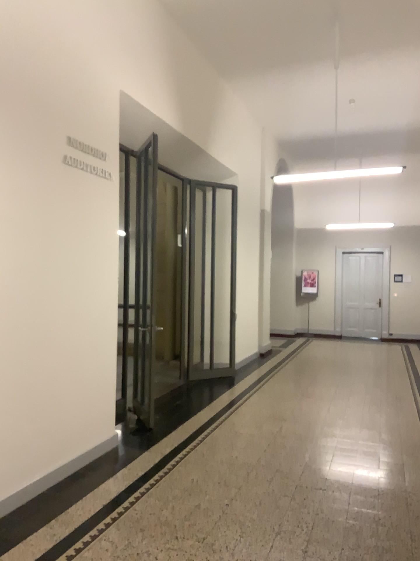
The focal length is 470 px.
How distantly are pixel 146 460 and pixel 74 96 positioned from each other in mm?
3095

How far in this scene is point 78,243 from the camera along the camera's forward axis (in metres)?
3.90

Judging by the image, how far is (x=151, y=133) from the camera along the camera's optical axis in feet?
16.1

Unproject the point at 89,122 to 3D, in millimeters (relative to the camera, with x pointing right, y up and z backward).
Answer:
(-1022, 1296, -4023)

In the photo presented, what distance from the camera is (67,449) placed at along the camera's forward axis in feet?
12.5

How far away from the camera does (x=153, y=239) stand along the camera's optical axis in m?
4.82

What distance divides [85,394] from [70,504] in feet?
3.08

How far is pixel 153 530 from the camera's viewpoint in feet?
9.62

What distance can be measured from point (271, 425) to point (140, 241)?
233cm

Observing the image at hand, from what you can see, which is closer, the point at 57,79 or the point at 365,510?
the point at 365,510

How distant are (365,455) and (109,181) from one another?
11.2 ft

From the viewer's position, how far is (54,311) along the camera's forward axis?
142 inches

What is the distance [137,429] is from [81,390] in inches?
39.0

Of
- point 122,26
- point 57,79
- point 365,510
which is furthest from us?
point 122,26

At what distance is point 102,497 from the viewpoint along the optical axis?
3395mm

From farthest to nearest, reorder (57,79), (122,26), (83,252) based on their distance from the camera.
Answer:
(122,26) → (83,252) → (57,79)

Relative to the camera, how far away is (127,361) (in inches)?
183

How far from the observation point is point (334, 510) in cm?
327

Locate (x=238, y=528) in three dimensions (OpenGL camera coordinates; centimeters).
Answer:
(19, -161, -298)

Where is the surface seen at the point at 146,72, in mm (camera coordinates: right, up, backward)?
(-661, 2132, -4969)

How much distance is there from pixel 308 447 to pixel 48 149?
344cm

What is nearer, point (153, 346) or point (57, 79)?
point (57, 79)
